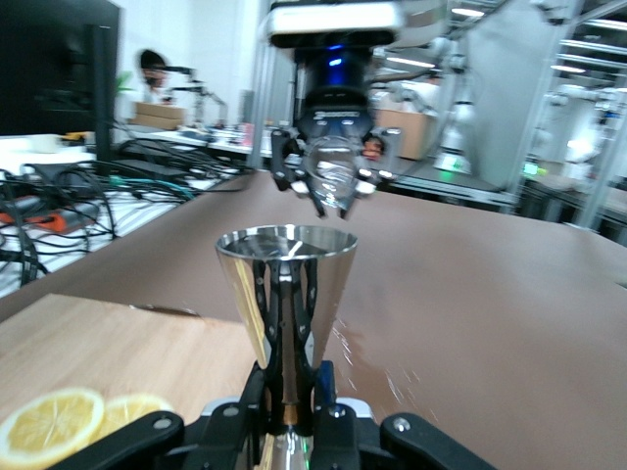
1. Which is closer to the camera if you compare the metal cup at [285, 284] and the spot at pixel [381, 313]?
the metal cup at [285, 284]
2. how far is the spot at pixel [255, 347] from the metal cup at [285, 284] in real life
3.0 cm
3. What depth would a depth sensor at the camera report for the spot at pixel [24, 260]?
47.3 cm
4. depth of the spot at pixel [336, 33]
31.3 cm
